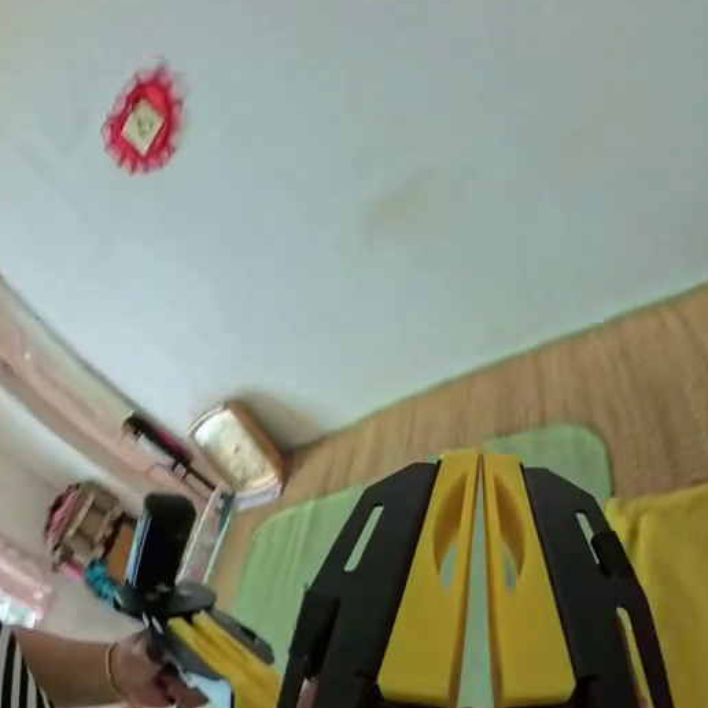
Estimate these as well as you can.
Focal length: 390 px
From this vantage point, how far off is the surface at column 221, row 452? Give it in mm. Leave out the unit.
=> 1445
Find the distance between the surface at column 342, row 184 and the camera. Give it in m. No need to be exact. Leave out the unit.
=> 0.82
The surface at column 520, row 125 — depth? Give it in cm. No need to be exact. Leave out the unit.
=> 64
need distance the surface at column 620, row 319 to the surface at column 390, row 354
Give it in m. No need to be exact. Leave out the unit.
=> 0.61
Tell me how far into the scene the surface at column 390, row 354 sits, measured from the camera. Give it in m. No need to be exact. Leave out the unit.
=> 1.07
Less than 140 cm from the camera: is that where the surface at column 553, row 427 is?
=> Yes
